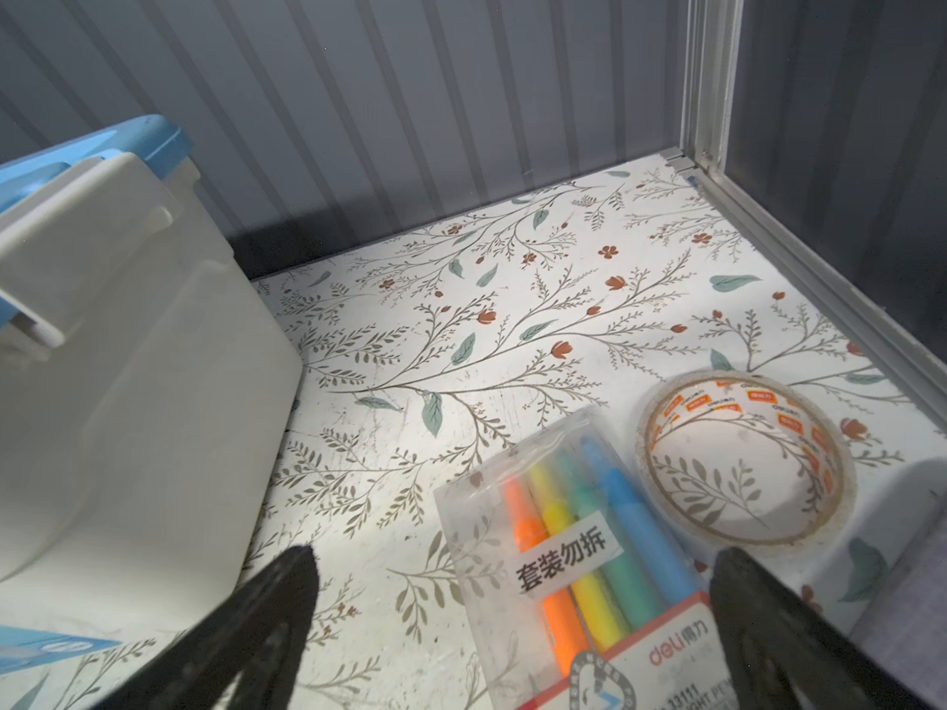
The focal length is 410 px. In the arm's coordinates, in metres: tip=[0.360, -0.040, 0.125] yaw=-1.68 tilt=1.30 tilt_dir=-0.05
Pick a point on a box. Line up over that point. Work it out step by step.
Box: pixel (594, 630)
Where the gripper would land: (561, 666)
Gap right in the image ≈ 0.014 m
Gap up in the image ≈ 0.011 m
Image right, in the arm's axes = (cos(yaw), sin(yaw)) = (cos(-1.68), sin(-1.68)) = (-0.109, -0.994)
Image up, in the arm's axes = (-sin(yaw), cos(yaw)) = (0.994, -0.109)
Move = gap right × image right + gap up × image up = 0.014 × (-0.109, -0.994) + 0.011 × (0.994, -0.109) = (0.009, -0.015) m
New position = tip + move = (0.360, -0.040) + (0.009, -0.015) = (0.369, -0.055) m
Distance to move = √(0.009² + (-0.015)²) = 0.017 m
Lined up to begin with (within 0.02 m)? 0.017 < 0.02, so yes
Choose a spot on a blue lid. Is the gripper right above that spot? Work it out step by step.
Blue lid: pixel (146, 136)
Where the gripper would land: (561, 666)
Gap right in the image ≈ -0.179 m
Gap up in the image ≈ 0.191 m
Image right, in the arm's axes = (cos(yaw), sin(yaw)) = (cos(-1.68), sin(-1.68)) = (-0.109, -0.994)
Image up, in the arm's axes = (-sin(yaw), cos(yaw)) = (0.994, -0.109)
Move = gap right × image right + gap up × image up = -0.179 × (-0.109, -0.994) + 0.191 × (0.994, -0.109) = (0.209, 0.157) m
New position = tip + move = (0.360, -0.040) + (0.209, 0.157) = (0.569, 0.117) m
Distance to move = √(0.209² + 0.157²) = 0.261 m
Lined up (within 0.02 m)? 0.261 ≥ 0.02, so no
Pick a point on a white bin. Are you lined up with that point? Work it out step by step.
White bin: pixel (126, 394)
Where the gripper would land: (561, 666)
Gap right in the image ≈ -0.177 m
Gap up in the image ≈ 0.086 m
Image right, in the arm's axes = (cos(yaw), sin(yaw)) = (cos(-1.68), sin(-1.68)) = (-0.109, -0.994)
Image up, in the arm's axes = (-sin(yaw), cos(yaw)) = (0.994, -0.109)
Move = gap right × image right + gap up × image up = -0.177 × (-0.109, -0.994) + 0.086 × (0.994, -0.109) = (0.105, 0.167) m
New position = tip + move = (0.360, -0.040) + (0.105, 0.167) = (0.465, 0.127) m
Distance to move = √(0.105² + 0.167²) = 0.197 m
Lined up (within 0.02 m)? 0.197 ≥ 0.02, so no
